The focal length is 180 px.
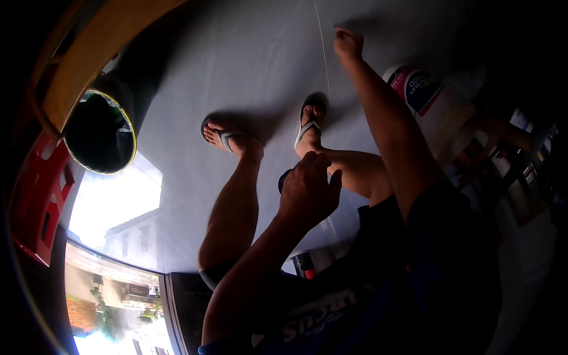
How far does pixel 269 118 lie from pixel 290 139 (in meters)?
0.141

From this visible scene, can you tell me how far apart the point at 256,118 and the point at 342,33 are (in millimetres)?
398

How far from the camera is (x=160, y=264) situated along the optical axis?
1889 millimetres

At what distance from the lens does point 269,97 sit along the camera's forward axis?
0.551 meters

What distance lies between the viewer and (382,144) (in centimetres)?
29.9

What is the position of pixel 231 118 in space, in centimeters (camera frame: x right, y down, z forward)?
(-18.2, -20.5, 59.4)

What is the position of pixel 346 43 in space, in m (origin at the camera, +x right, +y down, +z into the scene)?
(0.150, -0.328, 0.336)

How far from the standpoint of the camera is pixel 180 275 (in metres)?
1.663

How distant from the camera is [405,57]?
48.9 centimetres

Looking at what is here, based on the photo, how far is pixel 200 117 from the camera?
0.527 metres

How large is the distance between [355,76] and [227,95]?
1.215ft

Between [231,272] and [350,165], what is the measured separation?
399mm

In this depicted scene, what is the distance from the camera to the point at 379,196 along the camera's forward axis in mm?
385

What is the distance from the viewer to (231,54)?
404mm

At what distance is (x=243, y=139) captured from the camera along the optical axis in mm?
564

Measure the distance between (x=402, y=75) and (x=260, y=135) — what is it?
23.41 inches

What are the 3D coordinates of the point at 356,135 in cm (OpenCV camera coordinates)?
(33.5, -19.6, 78.8)
